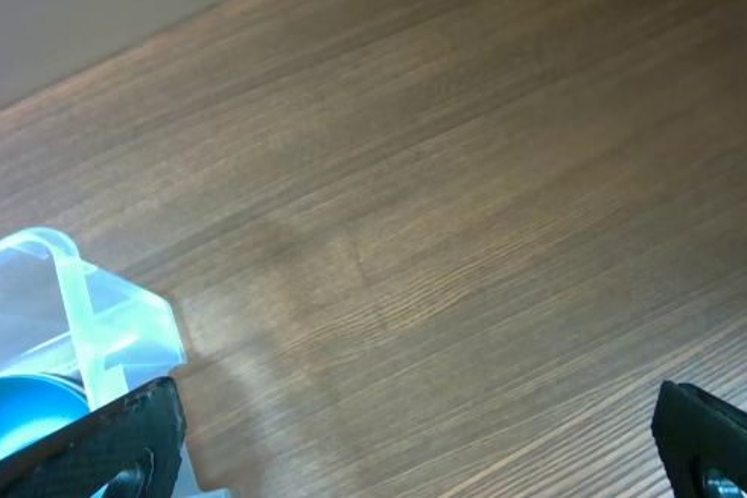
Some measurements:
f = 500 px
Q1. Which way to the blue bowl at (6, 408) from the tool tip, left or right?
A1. Left

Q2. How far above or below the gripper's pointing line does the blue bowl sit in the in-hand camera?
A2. Down by 0.195 m

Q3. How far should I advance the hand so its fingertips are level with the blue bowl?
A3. 0.188 m

